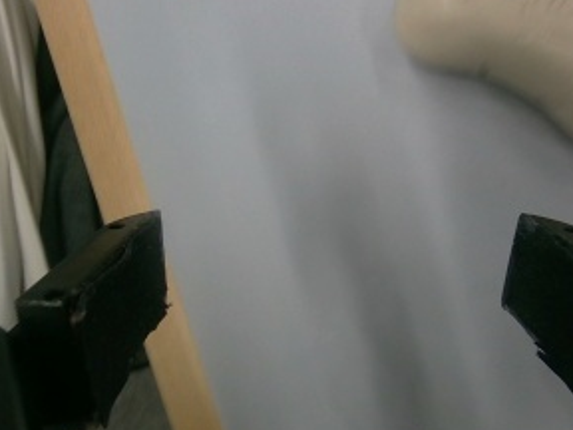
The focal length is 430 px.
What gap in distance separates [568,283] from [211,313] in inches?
5.15

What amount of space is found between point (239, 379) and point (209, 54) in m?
0.129

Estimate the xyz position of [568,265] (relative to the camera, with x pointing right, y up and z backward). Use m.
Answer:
(0.049, -0.009, -0.074)

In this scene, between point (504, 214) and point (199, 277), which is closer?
point (504, 214)

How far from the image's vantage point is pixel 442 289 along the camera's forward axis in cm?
15.8

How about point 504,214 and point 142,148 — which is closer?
point 504,214

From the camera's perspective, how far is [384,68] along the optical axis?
15.5 centimetres

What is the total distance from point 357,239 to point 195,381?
9.0 cm

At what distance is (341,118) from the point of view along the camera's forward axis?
0.522 feet

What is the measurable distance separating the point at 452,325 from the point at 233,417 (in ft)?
0.311

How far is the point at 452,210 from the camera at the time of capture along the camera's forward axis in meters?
0.155

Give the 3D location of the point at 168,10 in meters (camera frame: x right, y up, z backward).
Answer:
(-0.046, 0.079, -0.167)

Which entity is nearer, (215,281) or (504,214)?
(504,214)

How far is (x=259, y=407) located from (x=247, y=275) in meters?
0.054

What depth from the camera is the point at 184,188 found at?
17.2cm

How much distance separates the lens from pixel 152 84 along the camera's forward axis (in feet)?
0.560

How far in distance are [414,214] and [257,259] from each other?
0.062 meters

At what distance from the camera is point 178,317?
17.8 centimetres

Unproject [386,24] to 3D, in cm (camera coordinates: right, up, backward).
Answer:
(3.6, 6.8, -15.3)

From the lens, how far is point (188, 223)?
0.568ft

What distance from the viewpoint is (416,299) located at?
16.0 centimetres
